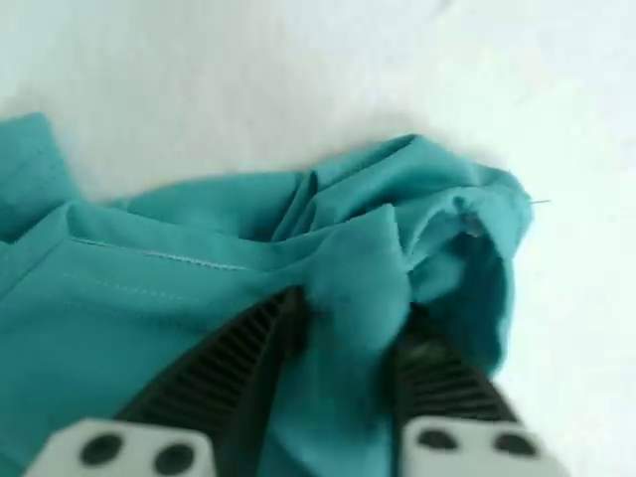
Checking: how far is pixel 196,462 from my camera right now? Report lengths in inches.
about 2.7 inches
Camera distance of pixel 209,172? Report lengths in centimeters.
about 14.6 centimeters
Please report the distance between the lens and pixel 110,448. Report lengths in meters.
about 0.073 meters
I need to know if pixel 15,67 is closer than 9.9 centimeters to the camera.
nope
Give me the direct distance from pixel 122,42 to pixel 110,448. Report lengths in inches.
about 4.7 inches
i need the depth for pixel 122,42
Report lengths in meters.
about 0.140 meters
